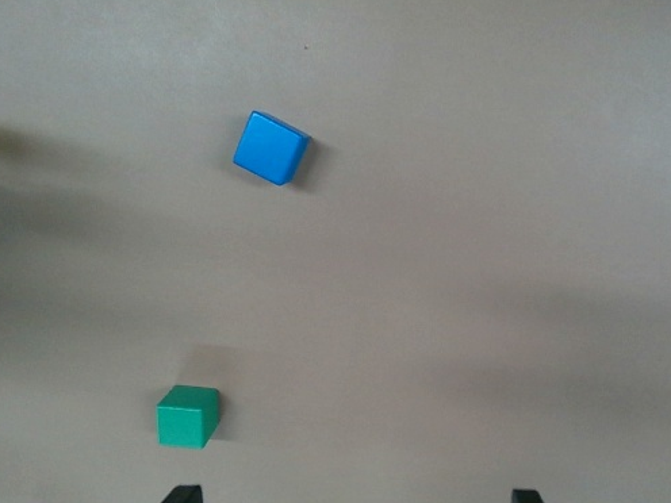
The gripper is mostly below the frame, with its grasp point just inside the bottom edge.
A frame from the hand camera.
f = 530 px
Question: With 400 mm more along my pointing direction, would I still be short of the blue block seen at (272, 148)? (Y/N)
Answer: N

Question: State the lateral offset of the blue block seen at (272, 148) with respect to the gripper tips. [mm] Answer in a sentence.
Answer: The side offset from the fingertips to the blue block seen at (272, 148) works out to 97 mm left.

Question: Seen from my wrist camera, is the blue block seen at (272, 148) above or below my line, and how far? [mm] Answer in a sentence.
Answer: To bring the jaws onto the blue block seen at (272, 148) vertically in the wrist view, the gripper should travel 170 mm up.

